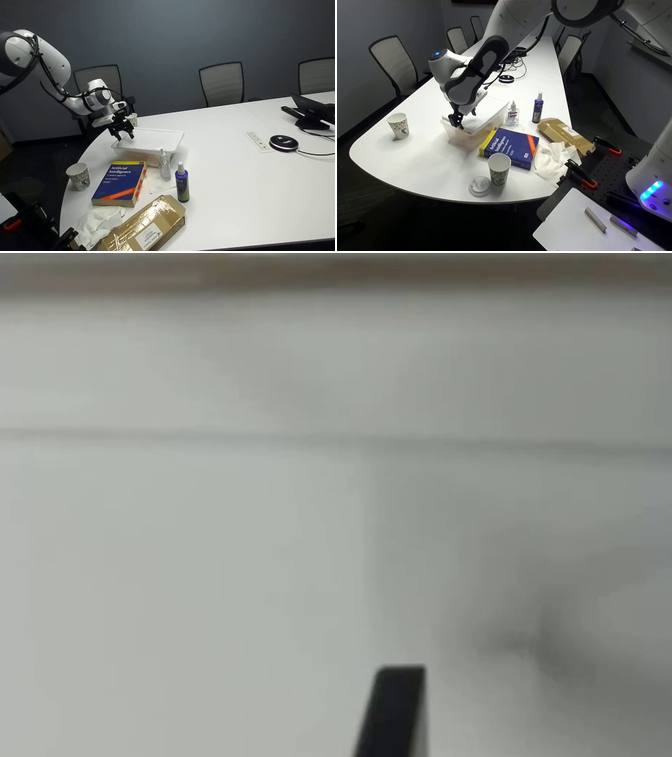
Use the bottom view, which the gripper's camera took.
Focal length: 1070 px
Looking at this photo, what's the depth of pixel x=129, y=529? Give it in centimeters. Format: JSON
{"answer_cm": 18.1}
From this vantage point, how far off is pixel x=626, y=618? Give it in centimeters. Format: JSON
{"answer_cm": 15.0}
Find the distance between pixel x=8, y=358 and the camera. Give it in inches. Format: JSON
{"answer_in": 7.1}
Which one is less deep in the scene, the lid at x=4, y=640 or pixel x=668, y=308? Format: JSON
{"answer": "pixel x=668, y=308"}
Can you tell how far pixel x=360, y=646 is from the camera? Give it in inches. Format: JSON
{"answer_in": 6.7}
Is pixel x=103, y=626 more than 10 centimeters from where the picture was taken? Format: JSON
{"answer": true}
